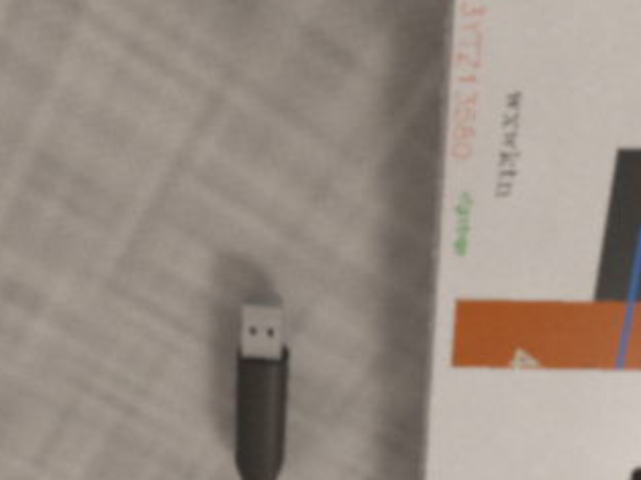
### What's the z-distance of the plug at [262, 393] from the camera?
about 5.8 inches

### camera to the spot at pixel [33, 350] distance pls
about 6.3 inches

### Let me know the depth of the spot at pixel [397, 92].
about 5.3 inches

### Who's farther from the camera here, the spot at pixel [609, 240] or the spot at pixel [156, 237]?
the spot at pixel [156, 237]

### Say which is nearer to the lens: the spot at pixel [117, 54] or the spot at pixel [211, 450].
the spot at pixel [117, 54]

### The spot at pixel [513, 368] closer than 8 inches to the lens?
yes

